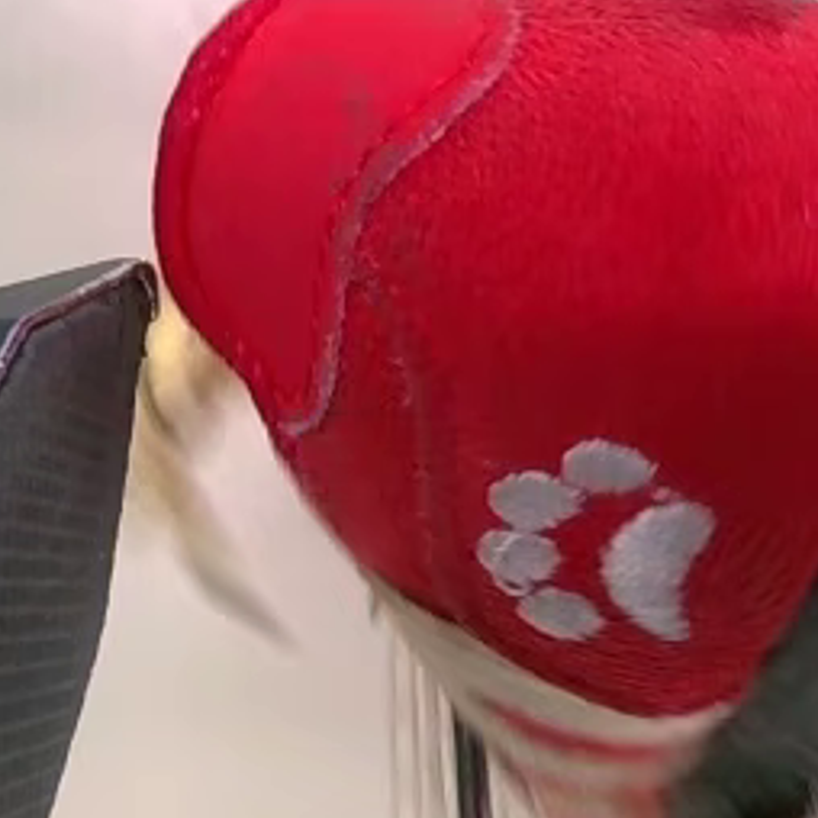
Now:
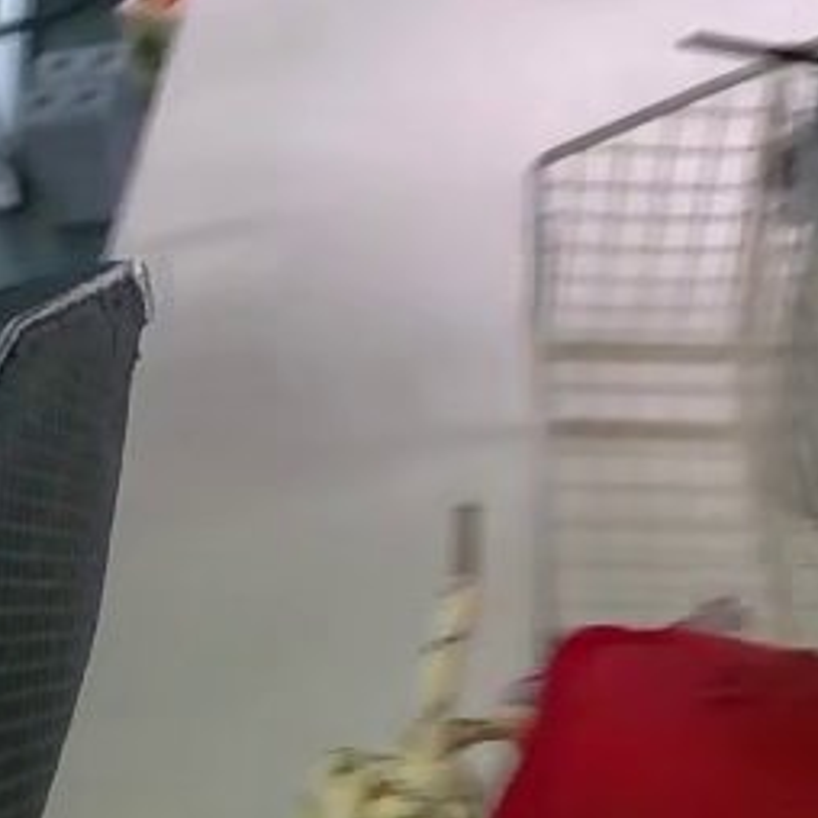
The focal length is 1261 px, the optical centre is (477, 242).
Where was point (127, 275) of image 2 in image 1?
on the gripper
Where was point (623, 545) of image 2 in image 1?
hidden
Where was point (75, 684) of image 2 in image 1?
on the gripper
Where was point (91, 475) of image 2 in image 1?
on the gripper
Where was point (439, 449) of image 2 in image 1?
hidden
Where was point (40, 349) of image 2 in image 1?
on the gripper
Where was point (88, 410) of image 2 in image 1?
on the gripper
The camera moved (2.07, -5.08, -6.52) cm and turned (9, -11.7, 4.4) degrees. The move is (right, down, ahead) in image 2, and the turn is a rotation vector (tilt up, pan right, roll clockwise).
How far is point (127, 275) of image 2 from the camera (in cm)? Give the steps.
Match in image 1: it moves with the camera, so can't triangulate
Estimated depth ≈ 10.3 cm
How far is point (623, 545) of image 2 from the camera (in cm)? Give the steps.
Match in image 1: hidden, so can't triangulate
Estimated depth ≈ 38.9 cm
